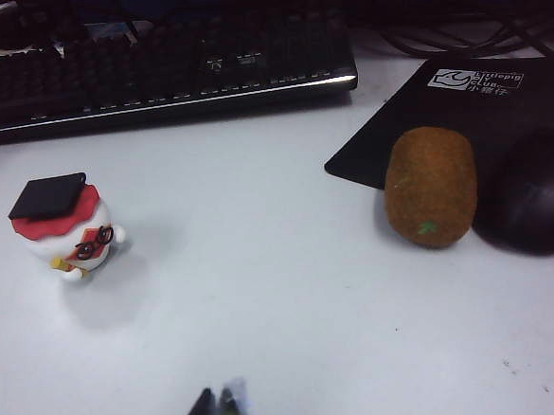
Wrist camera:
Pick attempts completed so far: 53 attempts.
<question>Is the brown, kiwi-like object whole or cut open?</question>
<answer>The brown, kiwi-like object appears to be whole.</answer>
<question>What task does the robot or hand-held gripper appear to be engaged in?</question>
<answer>It appears to be positioned over a desk, possibly to pick up one of the small objects there.</answer>
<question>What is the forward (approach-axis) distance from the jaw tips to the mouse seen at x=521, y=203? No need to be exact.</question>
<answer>Around 16 cm.</answer>
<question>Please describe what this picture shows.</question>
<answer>The picture shows a white desk with a black keyboard, a small white and red figurine wearing a black flat-topped cap, a brown kiwi-like object, and a dark rounded mouse by a black mouse pad.</answer>
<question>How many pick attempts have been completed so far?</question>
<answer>53 attempts</answer>
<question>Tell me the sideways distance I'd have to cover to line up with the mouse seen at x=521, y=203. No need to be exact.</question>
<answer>16 cm right.</answer>
